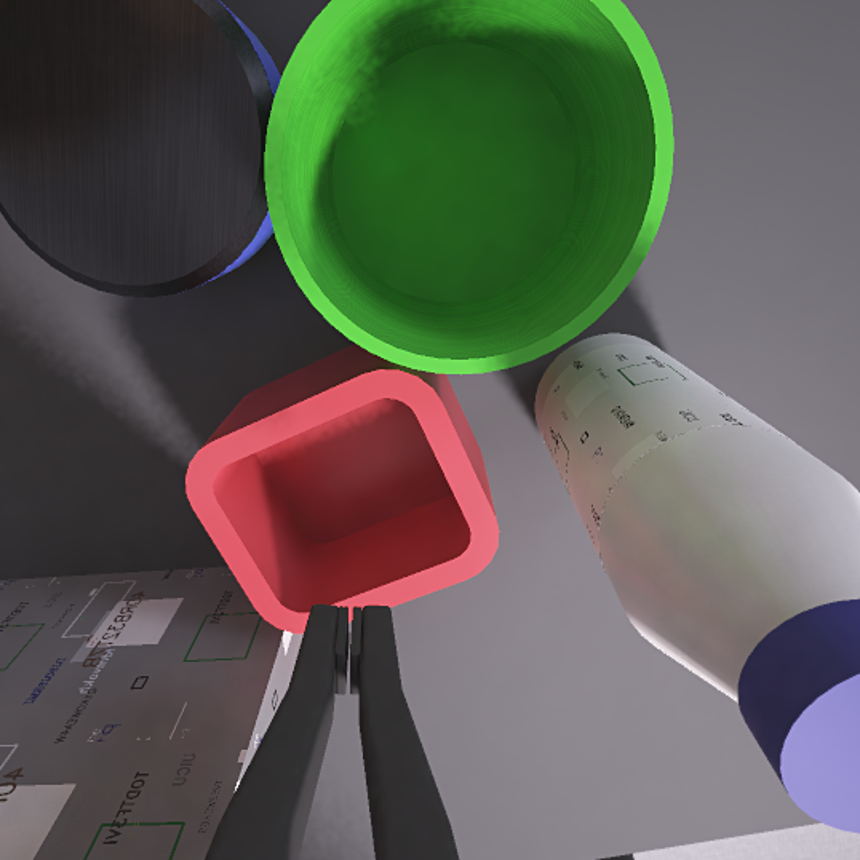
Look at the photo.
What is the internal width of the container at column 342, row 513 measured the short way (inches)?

2.1

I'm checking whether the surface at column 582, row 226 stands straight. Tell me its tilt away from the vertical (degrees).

4

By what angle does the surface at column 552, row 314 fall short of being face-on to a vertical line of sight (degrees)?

89

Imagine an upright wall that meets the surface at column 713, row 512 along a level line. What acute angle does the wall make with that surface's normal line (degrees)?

69

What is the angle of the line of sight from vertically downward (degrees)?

20

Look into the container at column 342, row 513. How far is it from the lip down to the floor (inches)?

1.7

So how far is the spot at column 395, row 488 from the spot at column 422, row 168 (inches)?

4.2

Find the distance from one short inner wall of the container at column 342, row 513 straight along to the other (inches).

2.5

